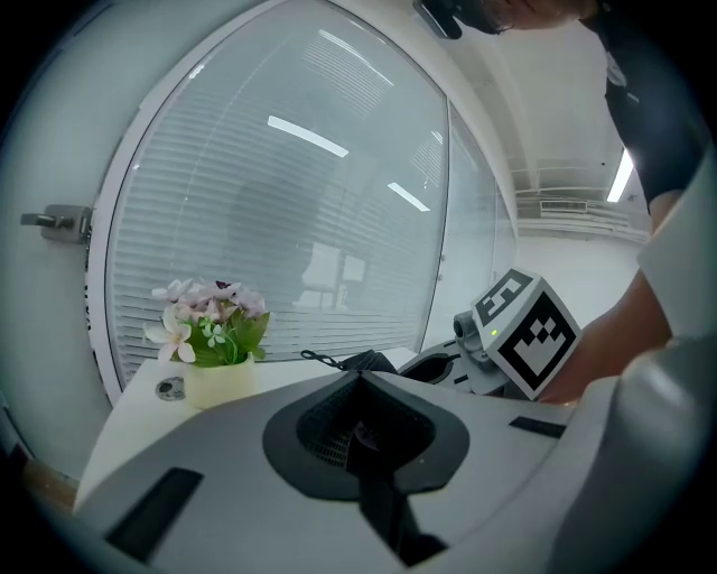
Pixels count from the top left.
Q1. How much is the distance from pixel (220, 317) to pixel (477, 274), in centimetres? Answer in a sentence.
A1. From pixel (220, 317) to pixel (477, 274) it is 145.6 centimetres.

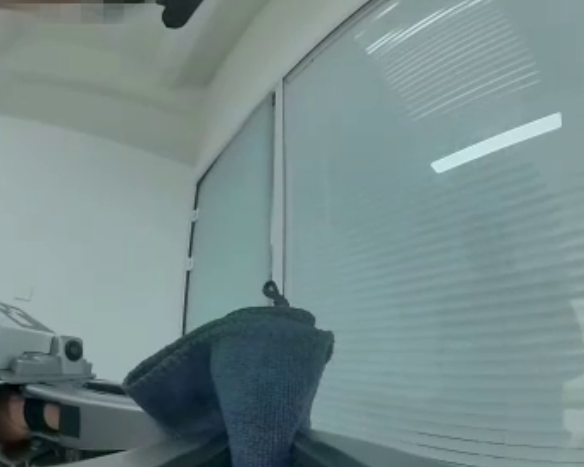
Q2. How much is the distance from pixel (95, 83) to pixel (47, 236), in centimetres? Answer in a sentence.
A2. From pixel (95, 83) to pixel (47, 236) it is 131.6 centimetres.

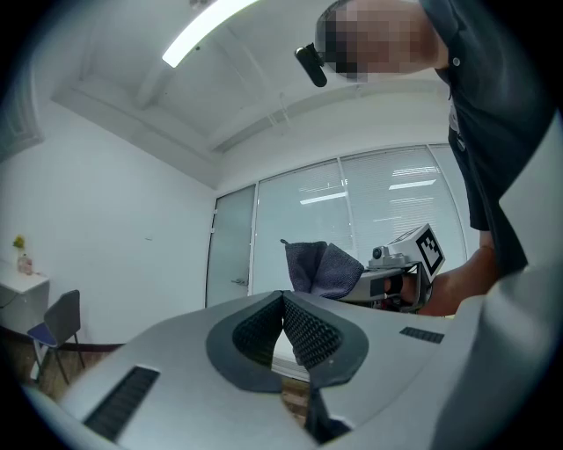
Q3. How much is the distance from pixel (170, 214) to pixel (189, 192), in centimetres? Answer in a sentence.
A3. From pixel (170, 214) to pixel (189, 192) it is 48.3 centimetres.

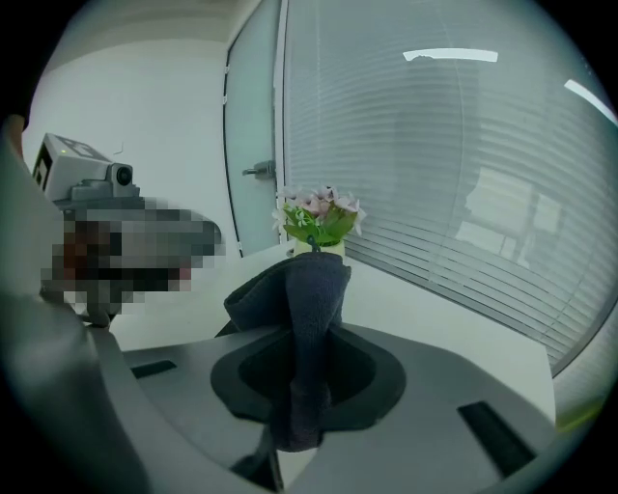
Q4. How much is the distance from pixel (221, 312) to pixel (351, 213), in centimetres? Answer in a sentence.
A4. From pixel (221, 312) to pixel (351, 213) it is 31.3 centimetres.

